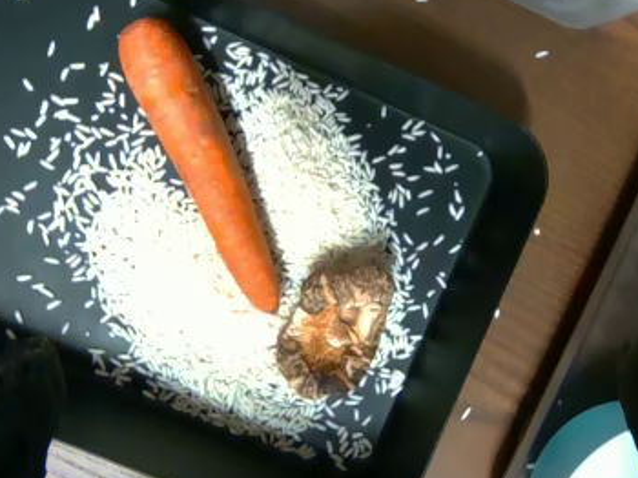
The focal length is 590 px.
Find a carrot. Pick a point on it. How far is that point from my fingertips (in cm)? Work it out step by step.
Where the fingertips would meet: pixel (337, 367), depth ~ 9.5 cm
Carrot: pixel (159, 64), depth ~ 24.0 cm
Forward = object depth - fingertip depth = 24.0 - 9.5 = 14.5 cm
Right of the fingertips ~ -7.4 cm
Down from the fingertips ~ -7.2 cm
Distance = sqrt(forward**2 + right**2 + down**2) = sqrt(14.5**2 + (-7.4)**2 + (-7.2)**2) = 17.8 cm
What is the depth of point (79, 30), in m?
0.263
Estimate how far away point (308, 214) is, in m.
0.272
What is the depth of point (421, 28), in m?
0.281
